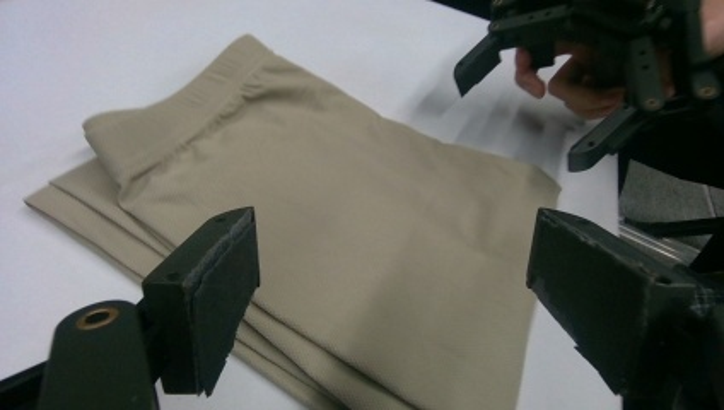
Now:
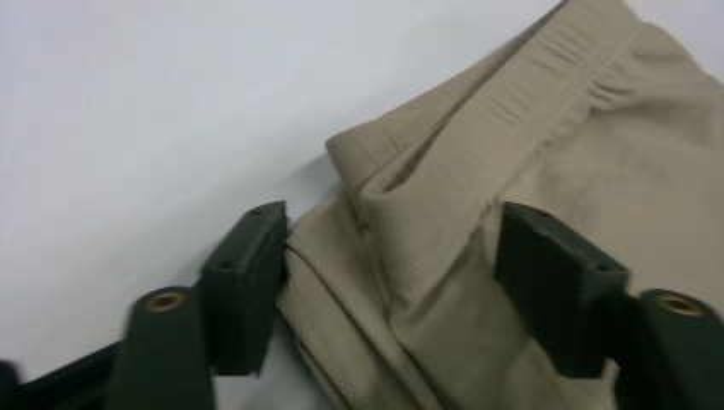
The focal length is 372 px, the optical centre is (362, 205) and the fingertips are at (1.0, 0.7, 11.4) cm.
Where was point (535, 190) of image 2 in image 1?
[219, 141]
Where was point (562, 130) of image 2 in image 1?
[229, 109]
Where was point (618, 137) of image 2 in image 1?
[266, 110]
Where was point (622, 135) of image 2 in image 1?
[268, 109]
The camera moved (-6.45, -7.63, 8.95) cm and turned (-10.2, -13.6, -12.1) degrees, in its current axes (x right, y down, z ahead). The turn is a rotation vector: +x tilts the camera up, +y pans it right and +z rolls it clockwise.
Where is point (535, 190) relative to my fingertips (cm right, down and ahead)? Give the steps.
In image 1: (219, 141)
Lens distortion: small
Without the rotation = (219, 141) rotated by (10.2, 13.6, 12.1) degrees = (331, 56)
Disparity in x = 331 - 535 = -204 px
Pixels from centre = 331 - 362 = -31 px
Depth = (focal length * move right - pixels from centre * move ahead) / disparity = (372 * (-6.45) - (-31) * 8.95) / (-204) = (-2399.4 - (-277.45)) / (-204) = -2121.95 / (-204) = 10.4 cm
Right of the camera = (x - centre x) * depth / focal length = (535 - 362) * 10.4 / 372 = 4.8 cm
Down from the camera = (y - centre y) * depth / focal length = (190 - 205) * 10.4 / 372 = -0.4 cm
Offset = (right, down, depth) - fingertips = (4.8, -0.4, 10.4) - (1.0, 0.7, 11.4) = (3.8, -1.1, -1.0) cm
Would closing now pinch that exact spot? maybe
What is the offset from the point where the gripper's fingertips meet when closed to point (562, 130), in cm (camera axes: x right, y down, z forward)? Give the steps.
In image 1: (229, 109)
Lens distortion: small
Without the rotation = (229, 109) rotated by (10.2, 13.6, 12.1) degrees = (346, 23)
Disparity in x = 346 - 562 = -216 px
Pixels from centre = 346 - 362 = -16 px
Depth = (focal length * move right - pixels from centre * move ahead) / disparity = (372 * (-6.45) - (-16) * 8.95) / (-216) = (-2399.4 - (-143.2)) / (-216) = -2256.2 / (-216) = 10.4 cm
Right of the camera = (x - centre x) * depth / focal length = (562 - 362) * 10.4 / 372 = 5.6 cm
Down from the camera = (y - centre y) * depth / focal length = (130 - 205) * 10.4 / 372 = -2.1 cm
Offset = (right, down, depth) - fingertips = (5.6, -2.1, 10.4) - (1.0, 0.7, 11.4) = (4.6, -2.8, -1.0) cm
Would closing now pinch that exact spot? no
